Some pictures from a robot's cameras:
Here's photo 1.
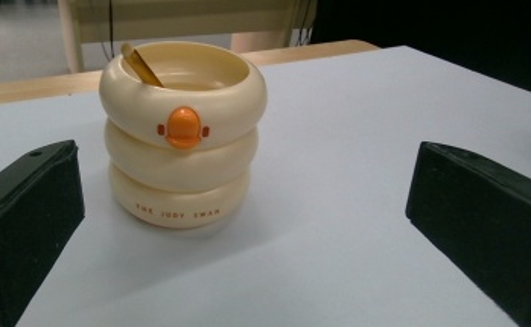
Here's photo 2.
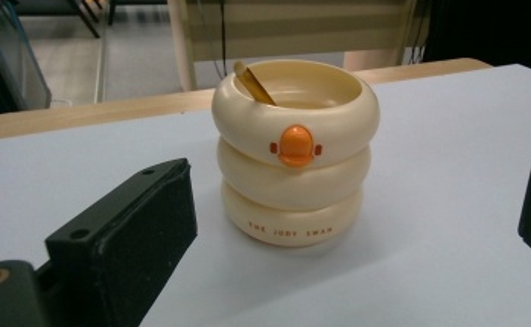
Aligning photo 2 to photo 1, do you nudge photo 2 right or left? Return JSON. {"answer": "left"}
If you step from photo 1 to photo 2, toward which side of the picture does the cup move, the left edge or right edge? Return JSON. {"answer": "right edge"}
